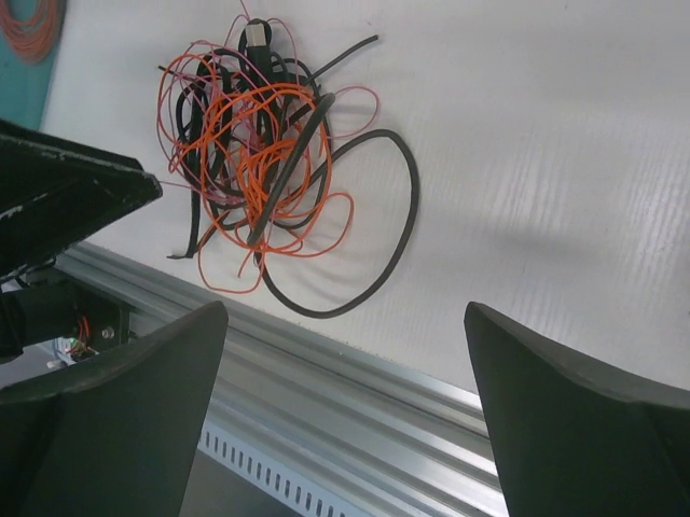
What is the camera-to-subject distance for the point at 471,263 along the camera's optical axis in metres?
0.26

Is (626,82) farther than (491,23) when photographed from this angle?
No

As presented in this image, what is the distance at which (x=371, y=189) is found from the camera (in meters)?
0.29

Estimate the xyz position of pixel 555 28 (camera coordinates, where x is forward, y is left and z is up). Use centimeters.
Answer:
(22.5, -11.3, 12.7)

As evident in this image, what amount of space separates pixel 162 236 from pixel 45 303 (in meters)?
0.16

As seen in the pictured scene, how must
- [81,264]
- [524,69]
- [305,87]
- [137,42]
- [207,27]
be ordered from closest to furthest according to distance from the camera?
[524,69] < [305,87] < [207,27] < [137,42] < [81,264]

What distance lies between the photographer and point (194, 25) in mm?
347

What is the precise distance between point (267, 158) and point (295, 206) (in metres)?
0.04

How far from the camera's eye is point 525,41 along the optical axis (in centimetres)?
23.3

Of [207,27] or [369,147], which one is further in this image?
[207,27]

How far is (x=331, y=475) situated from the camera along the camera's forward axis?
0.34 meters

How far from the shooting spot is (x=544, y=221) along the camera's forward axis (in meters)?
0.24

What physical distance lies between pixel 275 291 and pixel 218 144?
121mm

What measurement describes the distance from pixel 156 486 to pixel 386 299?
0.701 ft

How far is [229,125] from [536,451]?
0.29m

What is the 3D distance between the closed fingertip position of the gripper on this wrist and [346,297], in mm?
163

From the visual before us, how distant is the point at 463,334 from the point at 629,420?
0.701 ft

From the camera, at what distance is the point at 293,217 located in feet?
1.03

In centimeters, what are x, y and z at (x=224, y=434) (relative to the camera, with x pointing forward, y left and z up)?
(39.7, 11.5, -16.2)

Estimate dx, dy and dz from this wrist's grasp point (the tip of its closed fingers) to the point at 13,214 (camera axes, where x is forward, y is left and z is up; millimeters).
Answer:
(25, 138, 38)

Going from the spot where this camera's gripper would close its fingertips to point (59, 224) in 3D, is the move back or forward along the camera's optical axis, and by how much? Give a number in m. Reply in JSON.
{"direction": "forward", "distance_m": 0.037}

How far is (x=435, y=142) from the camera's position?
0.27m

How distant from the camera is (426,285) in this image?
281mm

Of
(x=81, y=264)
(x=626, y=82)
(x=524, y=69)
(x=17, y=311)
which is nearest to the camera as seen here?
(x=626, y=82)

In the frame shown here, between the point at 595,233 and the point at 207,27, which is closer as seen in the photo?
the point at 595,233

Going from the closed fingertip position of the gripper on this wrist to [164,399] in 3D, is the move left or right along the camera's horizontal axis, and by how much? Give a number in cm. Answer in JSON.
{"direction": "left", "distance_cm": 4.2}

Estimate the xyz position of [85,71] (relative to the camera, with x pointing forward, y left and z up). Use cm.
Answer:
(42.9, 26.9, 19.8)
